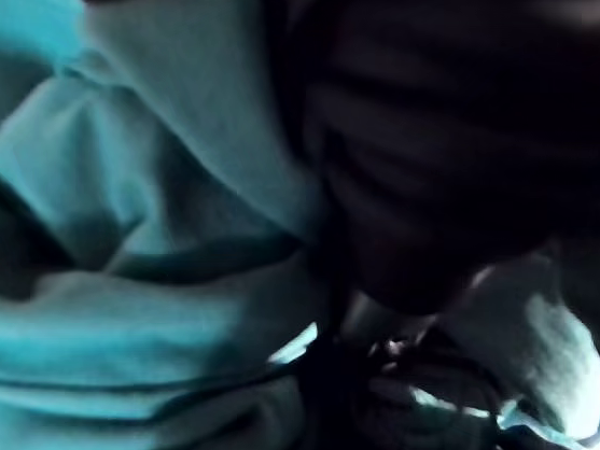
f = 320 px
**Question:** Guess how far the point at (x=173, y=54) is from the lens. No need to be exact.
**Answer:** roughly 6 centimetres

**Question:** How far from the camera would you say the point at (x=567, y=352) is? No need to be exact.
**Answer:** roughly 8 centimetres

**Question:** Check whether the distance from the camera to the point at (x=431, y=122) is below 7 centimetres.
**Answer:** yes

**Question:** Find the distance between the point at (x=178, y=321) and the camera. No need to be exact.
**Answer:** roughly 6 centimetres

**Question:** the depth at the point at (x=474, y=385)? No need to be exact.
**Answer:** roughly 7 centimetres

